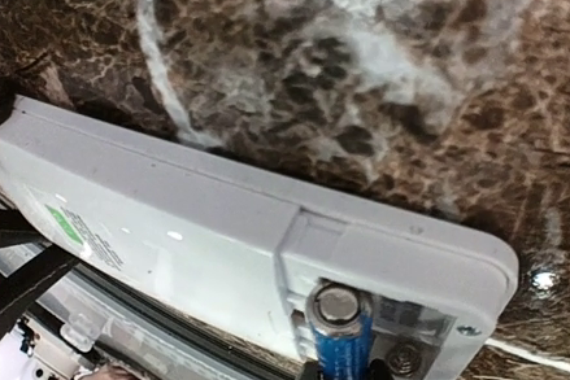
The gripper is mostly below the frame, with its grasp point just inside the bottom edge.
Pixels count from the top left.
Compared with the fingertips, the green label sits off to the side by 7 cm to the left.
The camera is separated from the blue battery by 6 cm.
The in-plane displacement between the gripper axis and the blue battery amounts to 0 cm to the left and 4 cm up.
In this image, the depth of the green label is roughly 10 cm.
